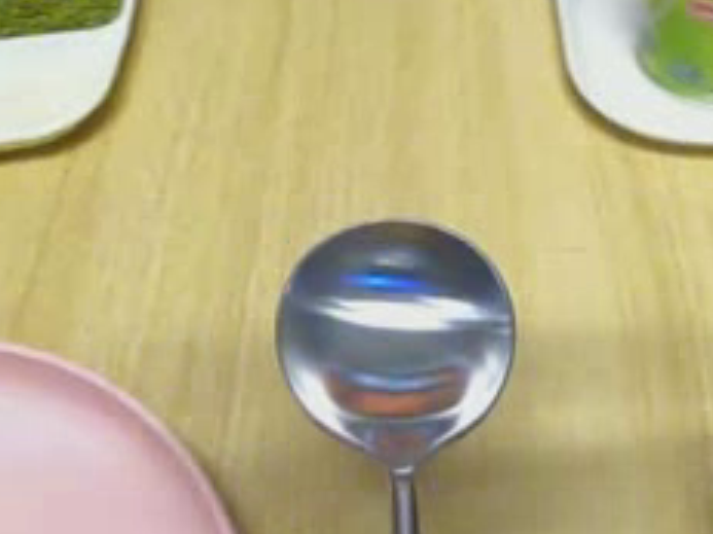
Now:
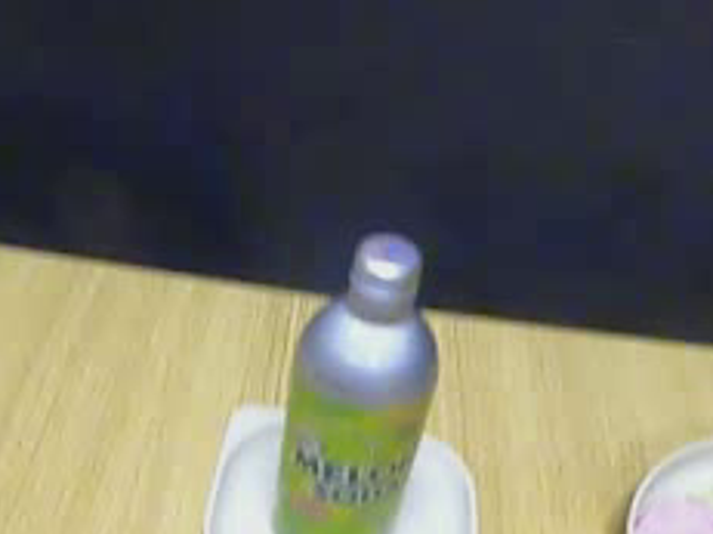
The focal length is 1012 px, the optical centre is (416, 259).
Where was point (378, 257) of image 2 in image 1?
out of view
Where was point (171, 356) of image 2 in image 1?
out of view
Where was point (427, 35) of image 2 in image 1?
out of view
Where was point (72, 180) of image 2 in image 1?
out of view
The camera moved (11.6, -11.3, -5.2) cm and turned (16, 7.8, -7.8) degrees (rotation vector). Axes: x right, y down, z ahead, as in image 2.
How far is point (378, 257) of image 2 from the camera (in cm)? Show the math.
Same point in image 1: out of view, so can't triangulate
Depth by eye: about 38.8 cm
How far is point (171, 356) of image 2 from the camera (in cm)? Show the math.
Same point in image 1: out of view, so can't triangulate
Depth by eye: about 60.7 cm
